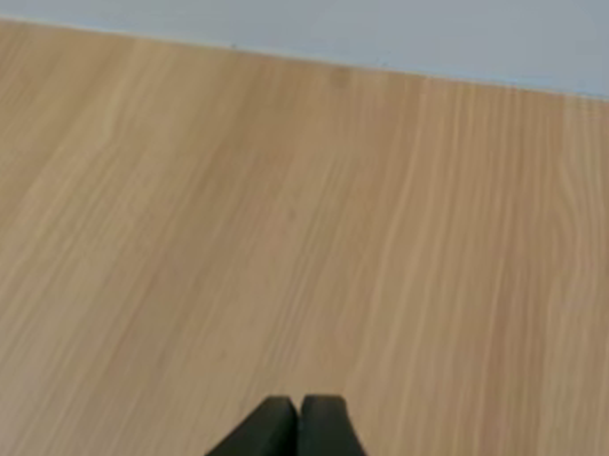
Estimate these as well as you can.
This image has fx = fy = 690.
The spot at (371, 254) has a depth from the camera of 13.0 in.
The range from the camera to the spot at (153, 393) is 11.6 in.
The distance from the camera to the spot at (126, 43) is 17.7 in.
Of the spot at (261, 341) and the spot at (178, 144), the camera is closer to the spot at (261, 341).
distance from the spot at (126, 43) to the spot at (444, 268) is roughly 10.2 in
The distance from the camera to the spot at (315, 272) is 12.9 in.
